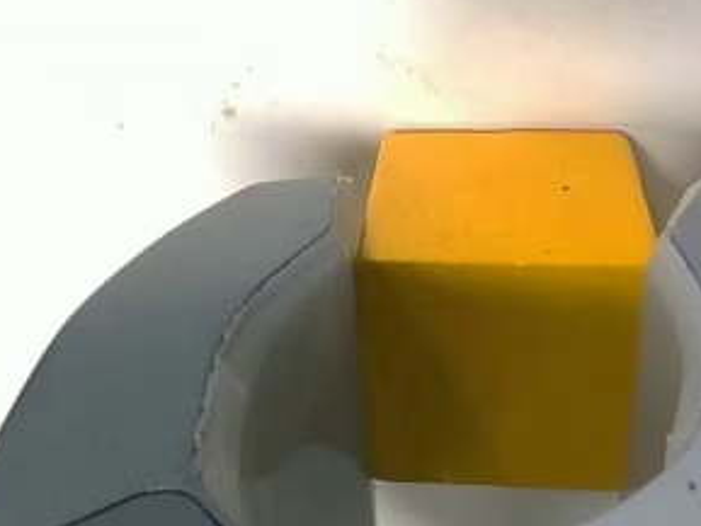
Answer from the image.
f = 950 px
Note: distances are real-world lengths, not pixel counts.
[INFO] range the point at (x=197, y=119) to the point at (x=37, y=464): 4 inches
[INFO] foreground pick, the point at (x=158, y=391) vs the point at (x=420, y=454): the point at (x=158, y=391)
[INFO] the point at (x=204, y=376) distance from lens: 3 inches
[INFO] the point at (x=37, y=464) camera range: 3 inches
